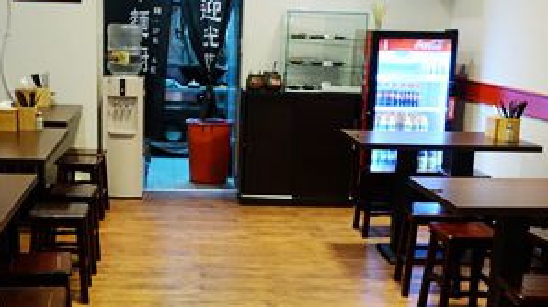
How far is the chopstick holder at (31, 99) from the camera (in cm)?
595.4
